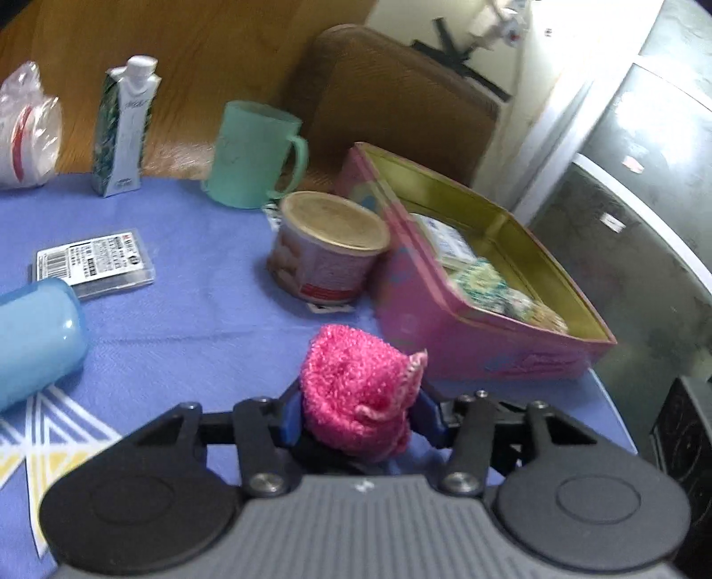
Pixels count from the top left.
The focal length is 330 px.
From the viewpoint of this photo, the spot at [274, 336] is 7.9 inches away.
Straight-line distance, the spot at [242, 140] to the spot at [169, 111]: 5.4 inches.
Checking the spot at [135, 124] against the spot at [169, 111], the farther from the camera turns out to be the spot at [169, 111].
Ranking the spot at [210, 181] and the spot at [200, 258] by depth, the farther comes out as the spot at [210, 181].
